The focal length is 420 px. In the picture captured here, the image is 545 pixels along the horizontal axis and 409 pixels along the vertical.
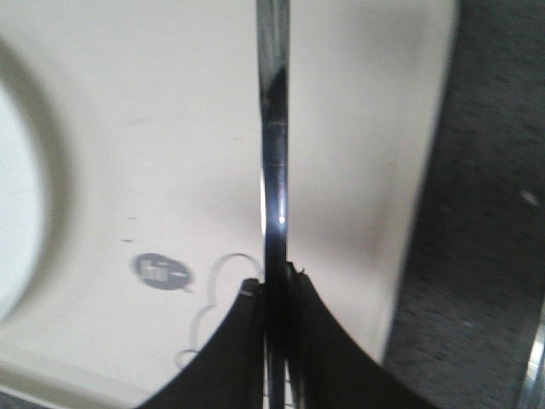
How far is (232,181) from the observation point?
0.209 meters

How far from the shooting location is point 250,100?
0.666ft

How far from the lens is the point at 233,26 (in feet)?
0.656

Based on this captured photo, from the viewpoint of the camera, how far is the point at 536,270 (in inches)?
7.75

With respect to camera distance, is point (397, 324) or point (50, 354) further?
point (50, 354)

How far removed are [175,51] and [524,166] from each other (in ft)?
0.564

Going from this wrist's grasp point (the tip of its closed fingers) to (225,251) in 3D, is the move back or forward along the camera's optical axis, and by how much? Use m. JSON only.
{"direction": "forward", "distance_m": 0.096}

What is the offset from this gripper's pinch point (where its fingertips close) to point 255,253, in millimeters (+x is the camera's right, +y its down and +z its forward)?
(-10, -2, 95)

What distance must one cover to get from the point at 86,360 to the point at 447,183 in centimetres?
20.8

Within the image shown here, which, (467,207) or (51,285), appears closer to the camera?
(467,207)

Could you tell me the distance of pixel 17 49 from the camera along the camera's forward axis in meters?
0.212

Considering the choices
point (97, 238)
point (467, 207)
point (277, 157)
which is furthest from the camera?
point (97, 238)

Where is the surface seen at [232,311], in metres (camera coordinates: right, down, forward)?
(-0.008, 0.026, 0.094)

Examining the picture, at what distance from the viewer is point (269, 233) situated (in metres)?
0.098

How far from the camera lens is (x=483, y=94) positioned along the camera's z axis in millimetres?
192

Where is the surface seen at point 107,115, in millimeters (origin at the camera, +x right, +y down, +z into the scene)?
(-81, -40, 212)

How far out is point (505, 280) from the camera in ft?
0.653

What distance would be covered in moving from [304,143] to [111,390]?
16.7 centimetres

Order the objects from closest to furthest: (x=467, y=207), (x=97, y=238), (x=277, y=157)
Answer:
(x=277, y=157), (x=467, y=207), (x=97, y=238)

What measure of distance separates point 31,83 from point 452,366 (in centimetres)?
25.2

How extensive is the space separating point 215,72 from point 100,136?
2.63 inches

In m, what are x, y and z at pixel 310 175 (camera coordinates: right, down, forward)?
(0.020, -0.009, 0.204)

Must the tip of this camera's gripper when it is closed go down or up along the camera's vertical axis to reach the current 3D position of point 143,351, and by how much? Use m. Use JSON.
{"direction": "down", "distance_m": 0.051}

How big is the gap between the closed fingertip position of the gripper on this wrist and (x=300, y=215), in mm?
93

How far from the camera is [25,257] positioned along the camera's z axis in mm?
215

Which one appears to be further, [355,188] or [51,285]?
[51,285]

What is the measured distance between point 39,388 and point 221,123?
0.179 m
